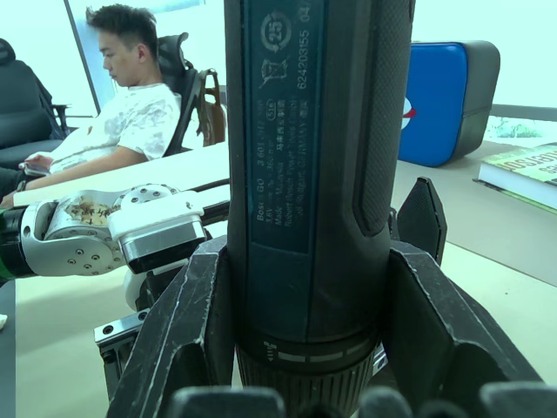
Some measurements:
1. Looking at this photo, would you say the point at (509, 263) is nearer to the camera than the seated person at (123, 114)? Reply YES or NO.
YES
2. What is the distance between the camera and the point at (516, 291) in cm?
28.9 centimetres
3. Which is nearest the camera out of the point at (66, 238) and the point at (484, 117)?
the point at (66, 238)
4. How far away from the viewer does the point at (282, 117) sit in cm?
6.1 centimetres
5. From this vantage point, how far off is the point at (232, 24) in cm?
6.1 centimetres
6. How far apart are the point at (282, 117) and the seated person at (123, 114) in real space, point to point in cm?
134.4 centimetres
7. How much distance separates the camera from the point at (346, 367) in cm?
7.7 centimetres
